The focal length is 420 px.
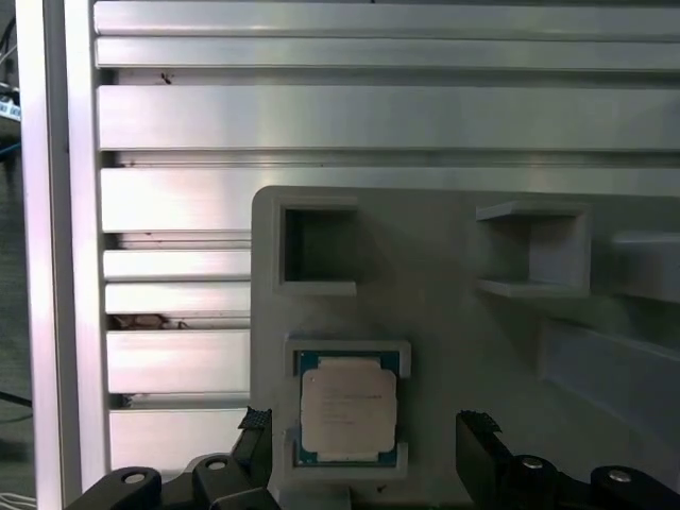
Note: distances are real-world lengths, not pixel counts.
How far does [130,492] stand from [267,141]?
15.7 cm

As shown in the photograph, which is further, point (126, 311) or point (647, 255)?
point (126, 311)

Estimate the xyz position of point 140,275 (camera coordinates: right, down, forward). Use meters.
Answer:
(-0.097, 0.007, 0.206)

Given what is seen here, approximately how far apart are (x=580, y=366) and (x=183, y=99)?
21.7cm

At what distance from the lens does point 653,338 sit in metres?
0.209

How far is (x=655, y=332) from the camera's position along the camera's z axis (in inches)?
8.24

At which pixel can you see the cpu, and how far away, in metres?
(349, 409), 0.189 metres

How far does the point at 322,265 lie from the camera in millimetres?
201

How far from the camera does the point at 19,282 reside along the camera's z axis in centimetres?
105.3

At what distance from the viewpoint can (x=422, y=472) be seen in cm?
20.7

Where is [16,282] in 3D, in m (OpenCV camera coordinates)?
(-0.811, 0.053, 1.049)

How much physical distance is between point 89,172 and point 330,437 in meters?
0.170

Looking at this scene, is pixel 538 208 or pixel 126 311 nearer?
pixel 538 208

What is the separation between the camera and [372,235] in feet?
0.660

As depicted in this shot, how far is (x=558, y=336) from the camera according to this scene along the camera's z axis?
0.634 ft

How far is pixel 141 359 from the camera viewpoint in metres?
0.207

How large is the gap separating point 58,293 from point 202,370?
7.9 cm
